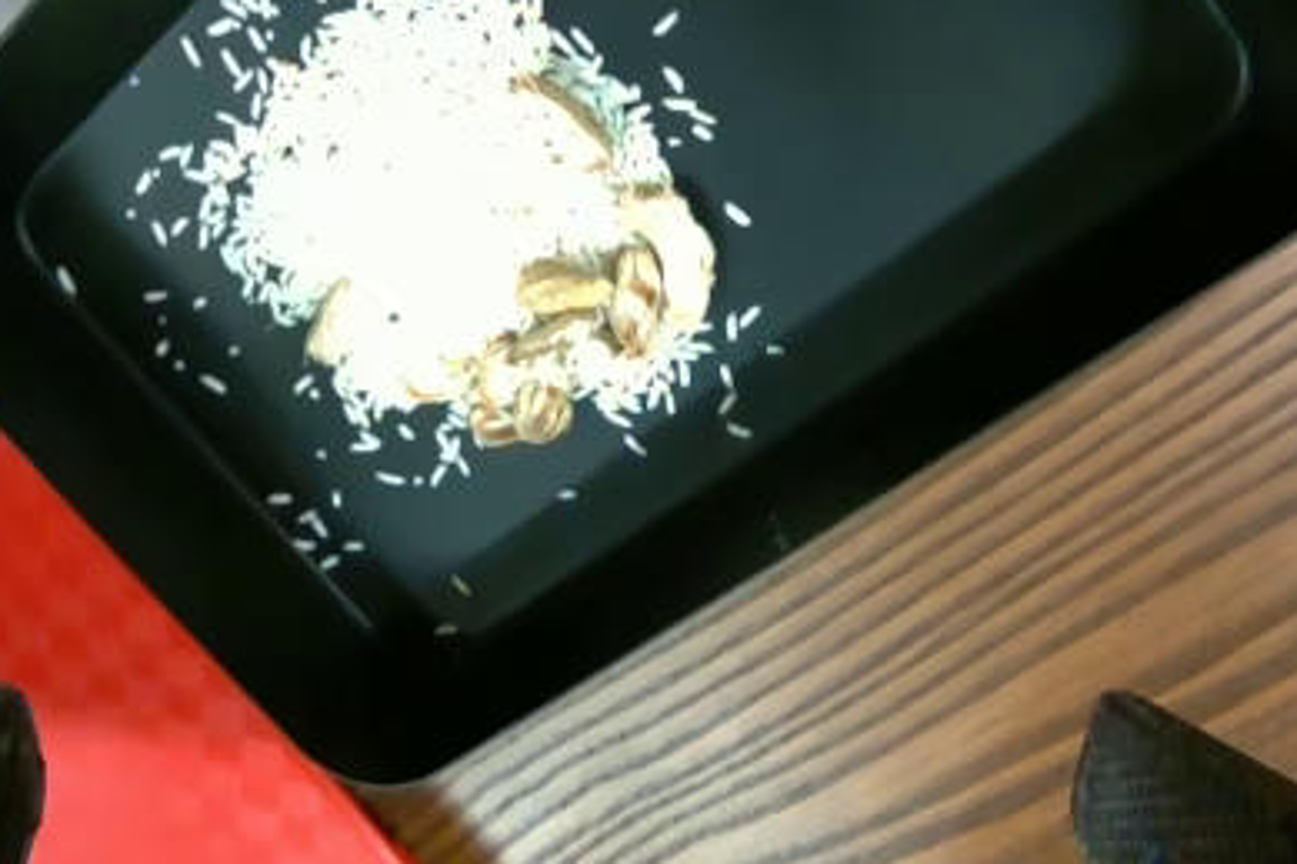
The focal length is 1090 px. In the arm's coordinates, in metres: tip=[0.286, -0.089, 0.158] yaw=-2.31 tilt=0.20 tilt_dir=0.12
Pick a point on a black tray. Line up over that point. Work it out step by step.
Black tray: pixel (1038, 45)
Spot straight below the gripper: (669, 296)
Error right in the picture: about 0.075 m
Error up in the picture: about 0.056 m
Picture right, in the arm's axes = (cos(yaw), sin(yaw)) = (cos(-2.31), sin(-2.31)) = (-0.674, -0.739)
Picture up, in the arm's axes = (-sin(yaw), cos(yaw)) = (0.739, -0.674)
Move = error right * picture right + error up * picture up = 0.075 * (-0.674, -0.739) + 0.056 * (0.739, -0.674) = (-0.009, -0.093) m
Target = tip + move = (0.286, -0.089) + (-0.009, -0.093) = (0.277, -0.182) m
Distance to move = sqrt((-0.009)^2 + (-0.093)^2) = 0.093 m
Lined up before the move (within 0.02 m)? 0.093 >= 0.02, so no
